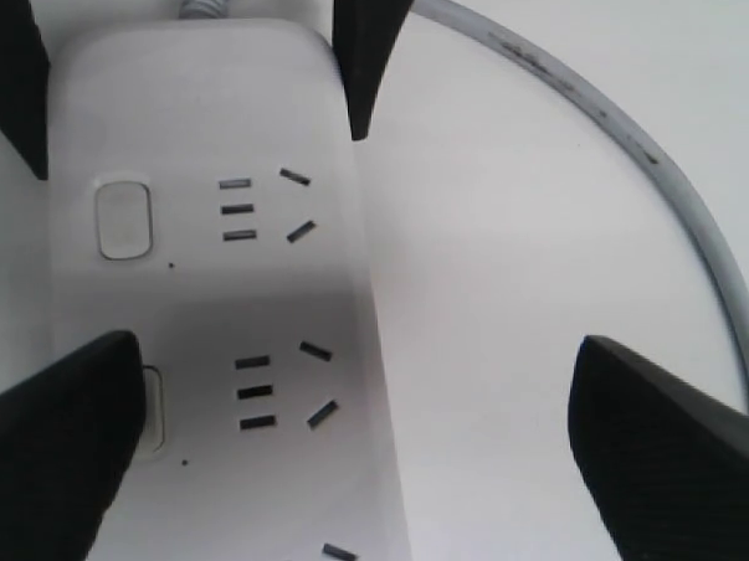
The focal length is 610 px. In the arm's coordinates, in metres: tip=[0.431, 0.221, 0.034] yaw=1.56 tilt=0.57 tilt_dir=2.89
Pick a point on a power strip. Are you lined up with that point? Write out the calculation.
Power strip: at (206, 220)
Where the gripper would land: (344, 403)
Gap right in the picture ≈ -0.031 m
Gap up in the picture ≈ 0.040 m
Picture right, in the arm's axes = (cos(yaw), sin(yaw)) = (cos(1.56), sin(1.56)) = (0.011, 1.000)
Picture up, in the arm's axes = (-sin(yaw), cos(yaw)) = (-1.000, 0.011)
Move = gap right × picture right + gap up × picture up = -0.031 × (0.011, 1.000) + 0.040 × (-1.000, 0.011) = (-0.040, -0.031) m
New position = tip + move = (0.431, 0.221) + (-0.040, -0.031) = (0.391, 0.190) m
Length of the move = √((-0.040)² + (-0.031)²) = 0.051 m
Lined up (within 0.02 m)? 0.051 ≥ 0.02, so no
